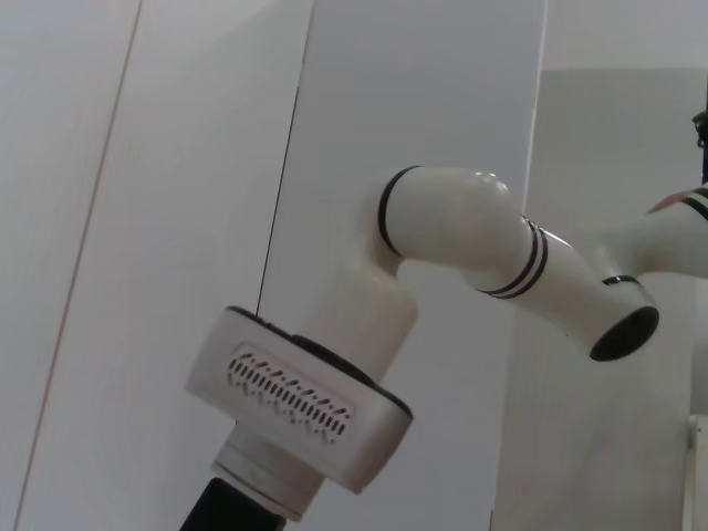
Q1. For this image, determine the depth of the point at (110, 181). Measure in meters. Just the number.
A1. 0.75

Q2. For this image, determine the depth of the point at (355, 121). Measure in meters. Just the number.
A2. 1.12

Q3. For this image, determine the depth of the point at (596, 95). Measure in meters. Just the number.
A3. 2.00

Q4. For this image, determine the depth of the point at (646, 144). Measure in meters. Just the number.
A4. 1.93

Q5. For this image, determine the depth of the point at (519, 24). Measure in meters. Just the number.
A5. 1.10

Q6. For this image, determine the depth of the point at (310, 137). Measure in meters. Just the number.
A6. 1.12

